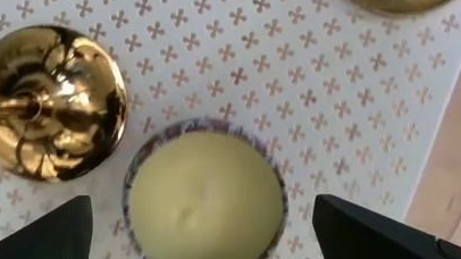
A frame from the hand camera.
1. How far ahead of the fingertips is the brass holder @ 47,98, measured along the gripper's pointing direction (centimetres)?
4.7 centimetres
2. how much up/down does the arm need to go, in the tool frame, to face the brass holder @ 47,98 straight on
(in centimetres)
2.7 centimetres up
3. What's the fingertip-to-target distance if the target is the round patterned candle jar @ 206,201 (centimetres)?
2.5 centimetres
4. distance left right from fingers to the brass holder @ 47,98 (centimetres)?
6.2 centimetres to the left
